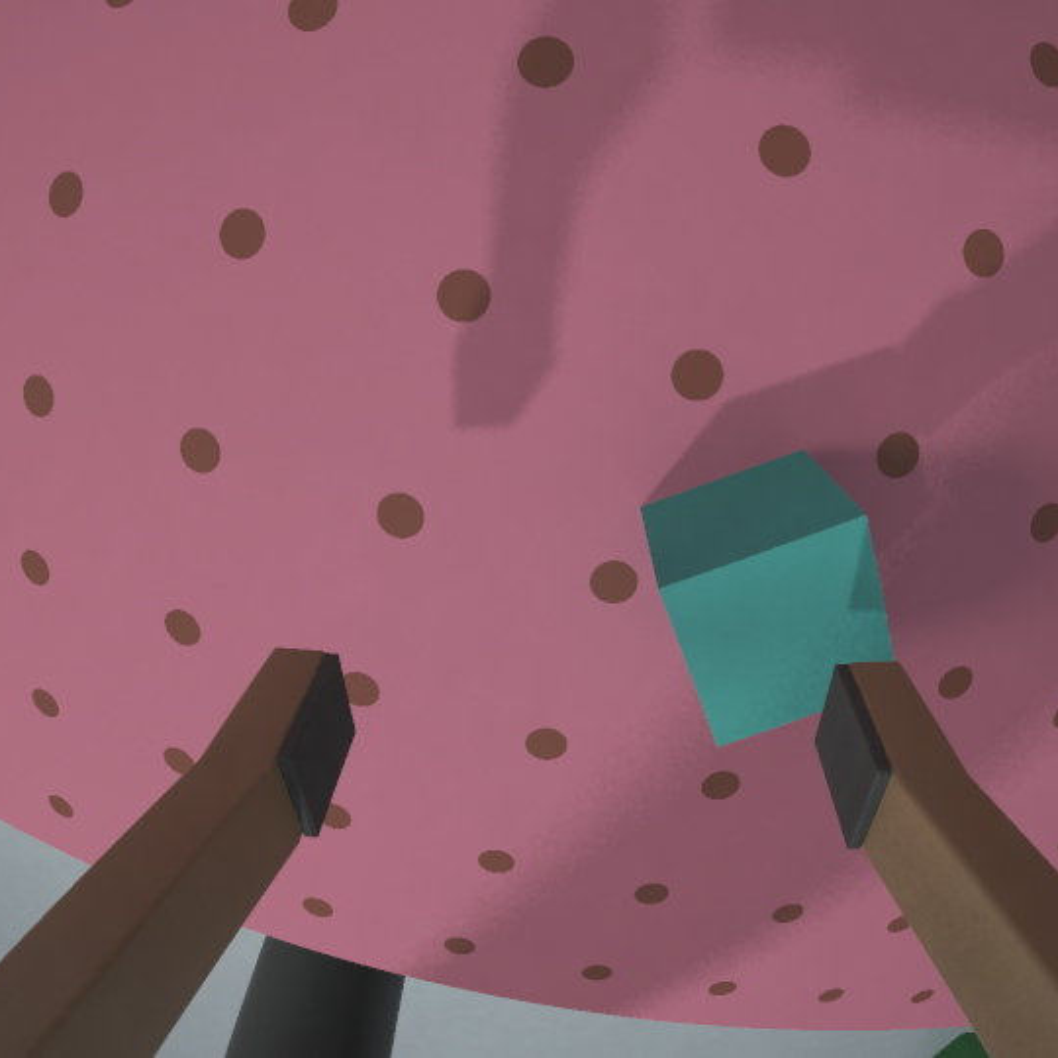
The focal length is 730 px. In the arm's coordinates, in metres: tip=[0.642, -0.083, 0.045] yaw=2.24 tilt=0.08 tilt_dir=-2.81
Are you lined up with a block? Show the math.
Block: at (767, 590)
Spot straight below the gripper: (582, 545)
Gap right in the image: about 0.033 m
Gap up in the image: about 0.010 m (measured in the arm's xy plane; from this camera angle, the point appears below the landing spot)
Image right, in the arm's axes = (cos(yaw), sin(yaw)) = (cos(2.24), sin(2.24)) = (-0.620, 0.784)
Image up, in the arm's axes = (-sin(yaw), cos(yaw)) = (-0.784, -0.620)
Move = gap right * image right + gap up * image up = 0.033 * (-0.620, 0.784) + 0.010 * (-0.784, -0.620) = (-0.028, 0.020) m
Goal = tip + move = (0.642, -0.083) + (-0.028, 0.020) = (0.614, -0.063) m
Distance to move = sqrt((-0.028)^2 + 0.020^2) = 0.034 m
Lined up (within 0.02 m)? 0.034 >= 0.02, so no
